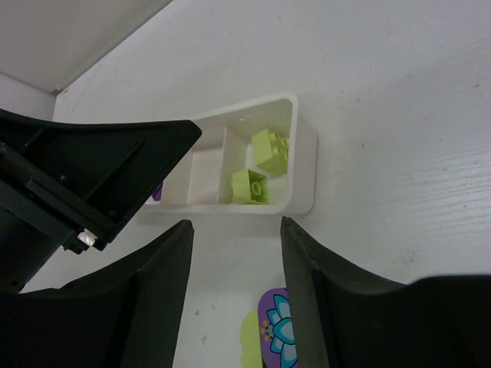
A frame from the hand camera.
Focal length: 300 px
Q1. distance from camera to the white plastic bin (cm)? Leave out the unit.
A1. 36

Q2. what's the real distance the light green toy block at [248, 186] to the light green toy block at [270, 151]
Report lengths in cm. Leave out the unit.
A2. 4

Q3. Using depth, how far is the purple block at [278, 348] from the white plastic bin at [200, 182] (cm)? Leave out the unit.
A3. 20

